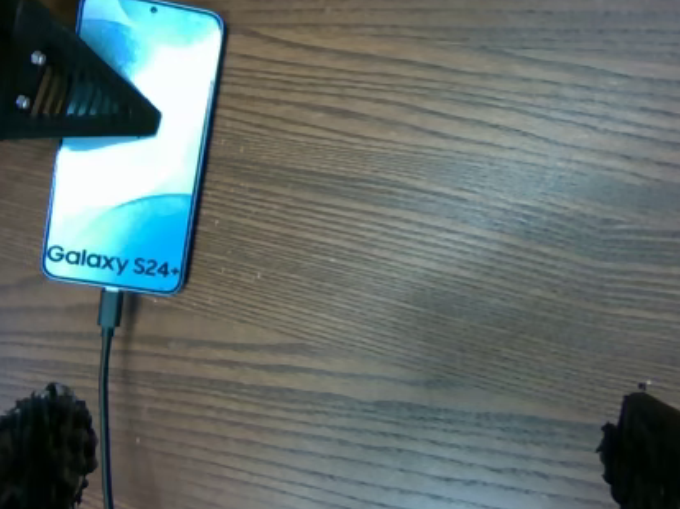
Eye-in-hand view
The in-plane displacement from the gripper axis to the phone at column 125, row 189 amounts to 12.9 cm left and 3.2 cm down.
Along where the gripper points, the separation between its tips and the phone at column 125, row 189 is 19.8 cm.
